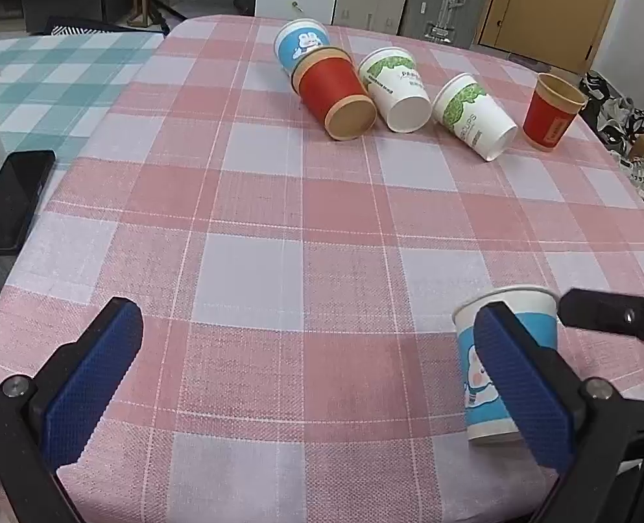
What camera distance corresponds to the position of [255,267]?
0.941 ft

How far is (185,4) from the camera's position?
68.83 inches

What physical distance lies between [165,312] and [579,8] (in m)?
2.840

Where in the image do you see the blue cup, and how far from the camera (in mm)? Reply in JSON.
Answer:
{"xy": [479, 398], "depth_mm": 194}

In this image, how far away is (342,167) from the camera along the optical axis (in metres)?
0.371

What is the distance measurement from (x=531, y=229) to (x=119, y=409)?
14.99 inches

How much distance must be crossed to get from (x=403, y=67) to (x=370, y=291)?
0.266 metres

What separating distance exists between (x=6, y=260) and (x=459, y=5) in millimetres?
1815

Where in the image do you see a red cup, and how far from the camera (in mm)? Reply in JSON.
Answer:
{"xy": [336, 92], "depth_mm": 363}

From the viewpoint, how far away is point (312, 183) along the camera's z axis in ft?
1.154

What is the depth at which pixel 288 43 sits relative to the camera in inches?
16.70

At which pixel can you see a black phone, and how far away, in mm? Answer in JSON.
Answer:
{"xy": [13, 201], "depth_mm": 366}

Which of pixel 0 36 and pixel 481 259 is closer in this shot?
pixel 481 259

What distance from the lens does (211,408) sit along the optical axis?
22.0cm

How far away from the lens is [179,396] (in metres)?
0.220

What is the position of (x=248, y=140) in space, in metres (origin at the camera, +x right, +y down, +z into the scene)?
(-0.073, -0.119, 0.377)

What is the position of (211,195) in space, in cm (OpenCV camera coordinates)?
(-9.3, -5.4, 32.3)

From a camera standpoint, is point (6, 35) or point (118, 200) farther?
point (6, 35)

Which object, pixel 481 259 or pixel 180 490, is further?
pixel 481 259

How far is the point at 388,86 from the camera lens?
0.395 m
